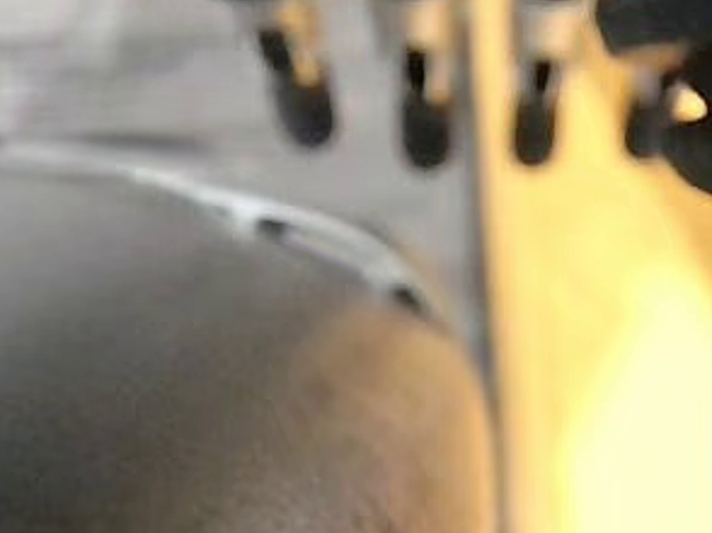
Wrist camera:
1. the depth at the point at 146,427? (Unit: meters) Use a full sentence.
Relative to the camera, the point at 146,427 sits at a depth of 0.095 m.
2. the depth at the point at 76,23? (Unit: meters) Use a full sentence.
Relative to the camera, the point at 76,23 sits at a depth of 0.500 m.
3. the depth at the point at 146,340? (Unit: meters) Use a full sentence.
Relative to the camera, the point at 146,340 sits at a depth of 0.090 m.
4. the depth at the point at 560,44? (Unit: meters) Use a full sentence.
Relative to the camera, the point at 560,44 sits at a depth of 0.146 m.
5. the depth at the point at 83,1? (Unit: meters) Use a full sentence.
Relative to the camera, the point at 83,1 sits at a depth of 0.500 m.
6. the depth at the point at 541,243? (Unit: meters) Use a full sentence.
Relative to the camera, the point at 541,243 sits at a depth of 0.395 m.
